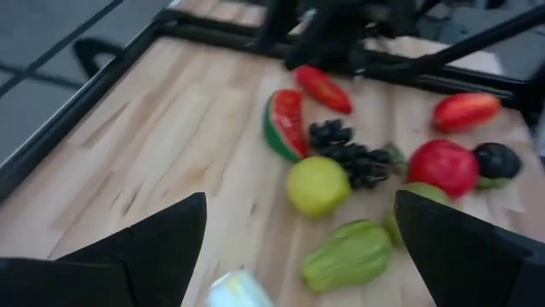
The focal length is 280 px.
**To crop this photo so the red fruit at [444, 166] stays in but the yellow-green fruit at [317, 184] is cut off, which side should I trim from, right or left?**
left

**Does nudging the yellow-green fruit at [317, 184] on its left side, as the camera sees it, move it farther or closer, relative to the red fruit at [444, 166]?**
closer

